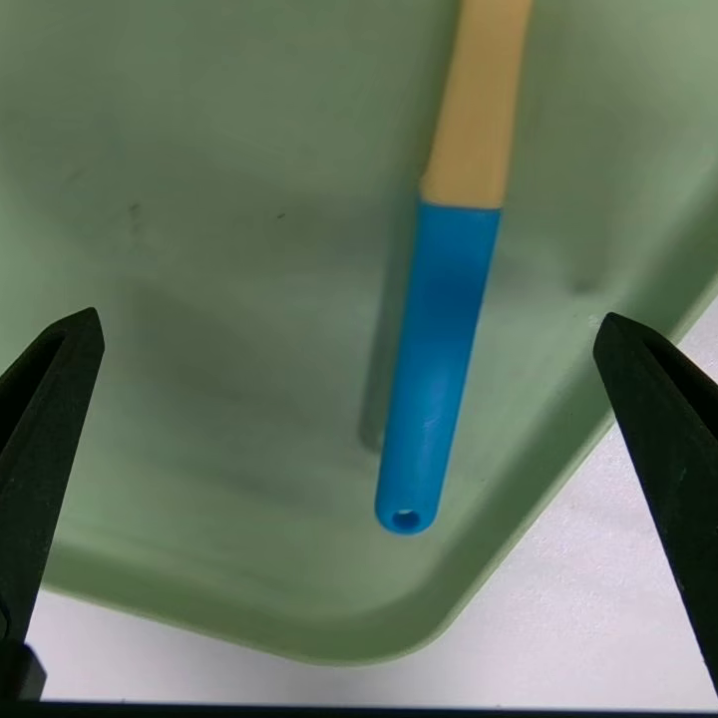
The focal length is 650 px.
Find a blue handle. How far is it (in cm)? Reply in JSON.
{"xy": [456, 237], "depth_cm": 11.4}
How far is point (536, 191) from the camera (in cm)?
12.3
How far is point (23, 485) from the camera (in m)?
0.09
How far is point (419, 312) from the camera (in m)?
0.12
